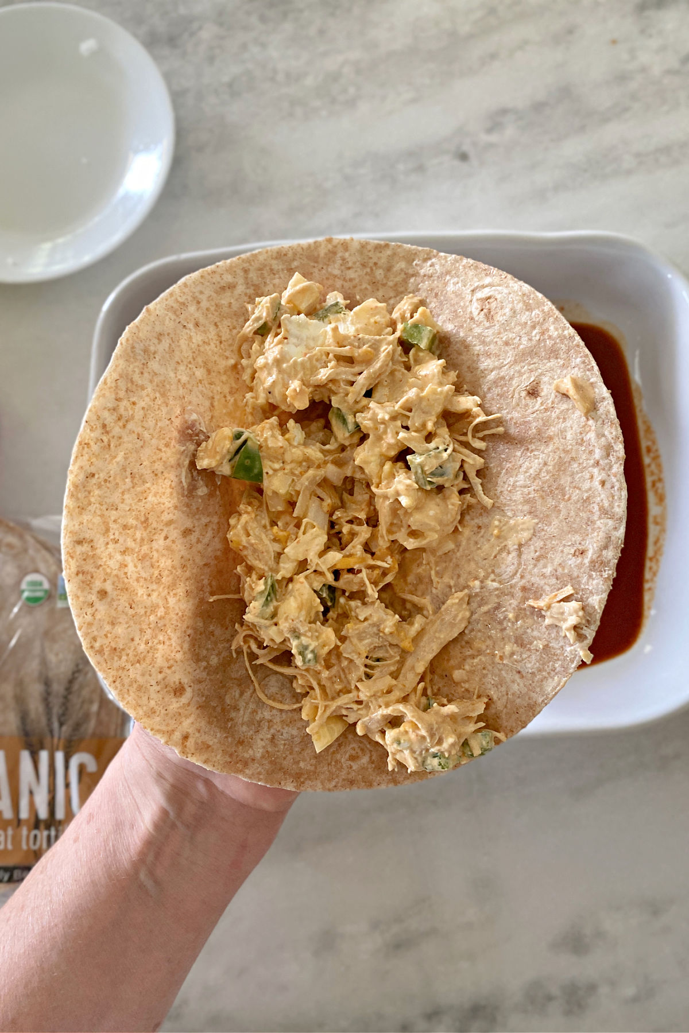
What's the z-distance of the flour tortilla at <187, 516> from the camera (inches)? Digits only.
14.5
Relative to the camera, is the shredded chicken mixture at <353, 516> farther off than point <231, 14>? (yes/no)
No.
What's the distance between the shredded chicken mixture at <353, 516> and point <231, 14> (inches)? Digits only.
12.0
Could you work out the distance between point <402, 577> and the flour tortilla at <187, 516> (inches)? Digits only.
3.2
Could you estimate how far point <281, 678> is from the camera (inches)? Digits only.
15.0
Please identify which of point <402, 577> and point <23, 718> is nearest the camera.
point <402, 577>
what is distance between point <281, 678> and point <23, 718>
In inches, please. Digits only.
6.8
